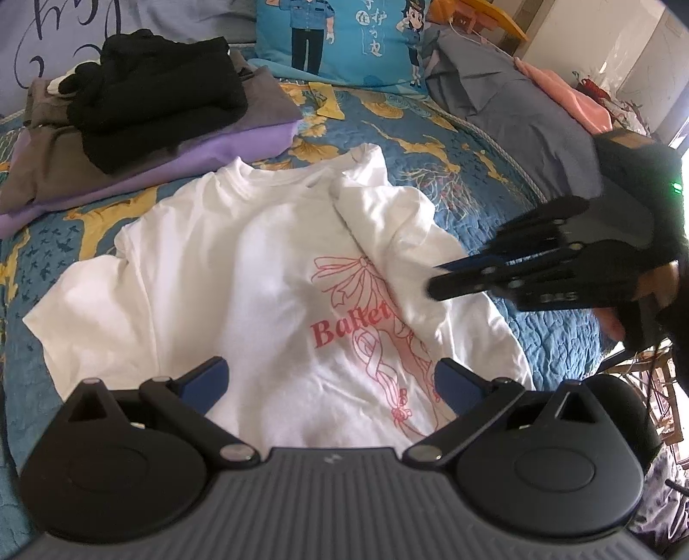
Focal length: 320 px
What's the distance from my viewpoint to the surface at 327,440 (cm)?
19.9 centimeters
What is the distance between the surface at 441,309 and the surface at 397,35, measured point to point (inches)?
22.5 inches
